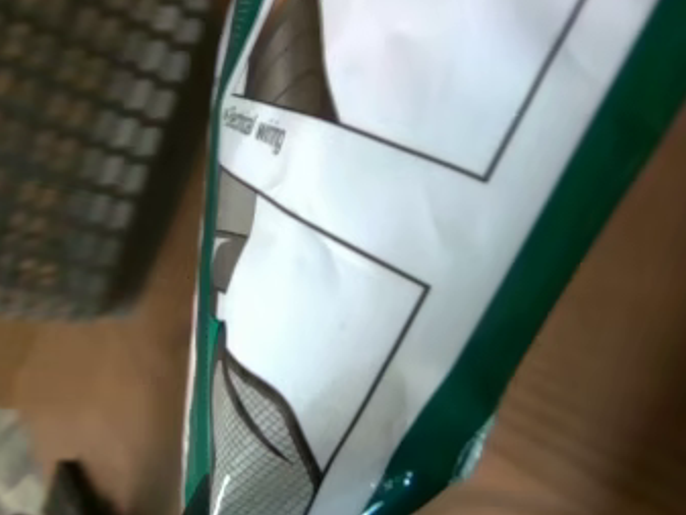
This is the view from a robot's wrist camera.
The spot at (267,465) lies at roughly 7 cm from the camera.
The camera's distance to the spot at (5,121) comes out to 51 cm.
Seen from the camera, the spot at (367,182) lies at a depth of 7 cm.
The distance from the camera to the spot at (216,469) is 7 cm.
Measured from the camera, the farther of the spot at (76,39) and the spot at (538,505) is the spot at (76,39).
